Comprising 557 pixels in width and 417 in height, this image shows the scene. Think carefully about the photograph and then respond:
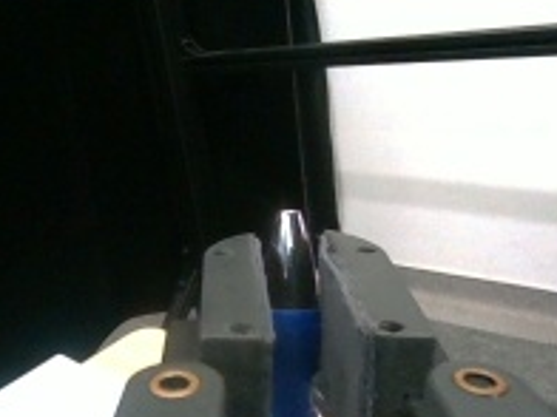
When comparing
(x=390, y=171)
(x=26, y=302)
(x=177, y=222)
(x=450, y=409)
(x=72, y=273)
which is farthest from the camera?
(x=390, y=171)

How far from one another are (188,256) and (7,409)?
3.463 ft

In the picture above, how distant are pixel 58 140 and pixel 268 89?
17.41 inches

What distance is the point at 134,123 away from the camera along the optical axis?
1.39 meters

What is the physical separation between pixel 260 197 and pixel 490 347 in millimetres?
713

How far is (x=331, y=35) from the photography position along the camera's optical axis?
1.68 m

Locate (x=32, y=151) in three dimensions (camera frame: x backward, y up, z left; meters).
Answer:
(-1.189, 0.112, 0.482)

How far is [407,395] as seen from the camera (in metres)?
0.08

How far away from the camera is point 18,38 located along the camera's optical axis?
45.02 inches

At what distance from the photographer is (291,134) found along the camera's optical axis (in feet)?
4.28

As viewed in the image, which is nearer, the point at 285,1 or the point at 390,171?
the point at 285,1

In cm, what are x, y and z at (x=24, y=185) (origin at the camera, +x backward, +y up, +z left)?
(-117.9, 4.5, 49.7)

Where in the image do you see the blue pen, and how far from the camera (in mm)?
[288, 392], 97 mm

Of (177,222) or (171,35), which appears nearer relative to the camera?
(171,35)

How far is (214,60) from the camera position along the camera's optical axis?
4.241 feet

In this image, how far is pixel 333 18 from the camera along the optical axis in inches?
65.23

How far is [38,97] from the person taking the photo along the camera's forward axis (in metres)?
1.19

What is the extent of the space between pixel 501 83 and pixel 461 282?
1.814ft
